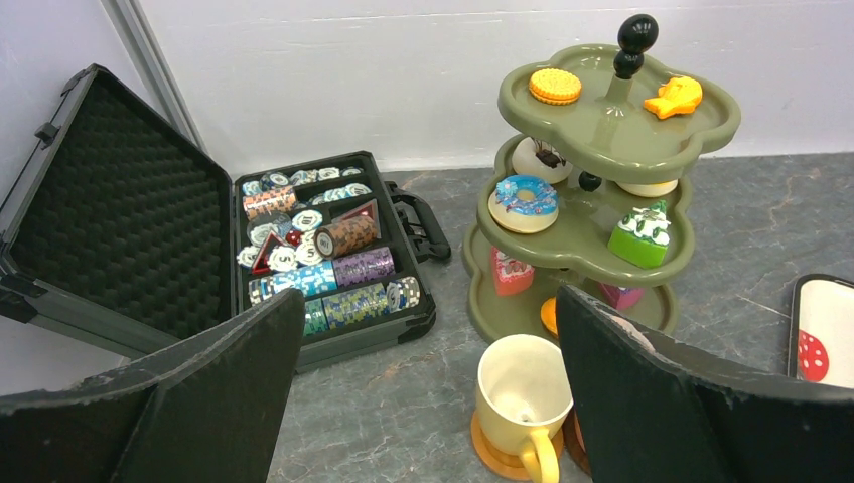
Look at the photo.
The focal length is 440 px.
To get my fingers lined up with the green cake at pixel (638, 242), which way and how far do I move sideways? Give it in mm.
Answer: right: 189
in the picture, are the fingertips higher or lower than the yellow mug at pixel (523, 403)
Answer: higher
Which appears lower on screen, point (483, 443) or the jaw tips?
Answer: point (483, 443)
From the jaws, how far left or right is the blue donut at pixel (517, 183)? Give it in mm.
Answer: right: 88
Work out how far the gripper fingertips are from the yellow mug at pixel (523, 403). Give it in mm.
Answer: 316
